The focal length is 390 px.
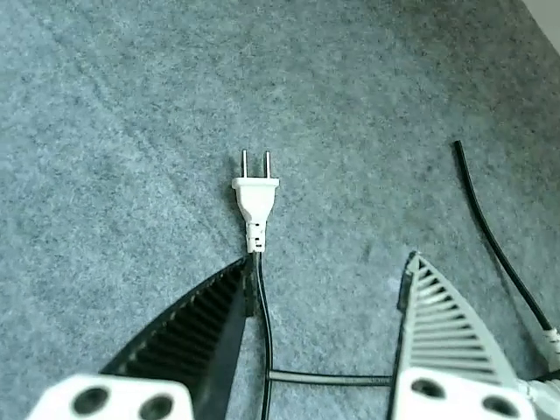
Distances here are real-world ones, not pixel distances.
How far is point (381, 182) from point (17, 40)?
0.209 metres

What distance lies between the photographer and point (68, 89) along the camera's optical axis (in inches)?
7.80

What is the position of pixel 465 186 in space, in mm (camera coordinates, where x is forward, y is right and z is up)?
(261, 122, 16)

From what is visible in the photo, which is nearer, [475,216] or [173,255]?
[173,255]

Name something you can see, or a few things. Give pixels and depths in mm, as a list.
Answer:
- loose two-prong plug [255,194]: 205 mm

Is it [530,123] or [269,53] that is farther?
[530,123]

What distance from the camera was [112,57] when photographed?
208mm

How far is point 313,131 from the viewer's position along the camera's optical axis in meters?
0.235

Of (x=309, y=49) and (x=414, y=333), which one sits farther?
(x=309, y=49)

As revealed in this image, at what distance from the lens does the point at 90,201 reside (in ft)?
0.627

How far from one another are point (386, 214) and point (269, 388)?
0.118 meters

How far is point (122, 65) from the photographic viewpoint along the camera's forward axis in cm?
20.8

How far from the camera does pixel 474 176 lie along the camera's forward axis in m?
0.265

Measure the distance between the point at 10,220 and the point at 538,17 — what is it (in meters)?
0.376

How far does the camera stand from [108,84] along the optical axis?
205 millimetres

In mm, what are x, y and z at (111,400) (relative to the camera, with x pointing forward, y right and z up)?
(71, -30, -34)

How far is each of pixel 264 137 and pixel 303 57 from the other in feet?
0.194

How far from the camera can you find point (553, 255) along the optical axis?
0.274m
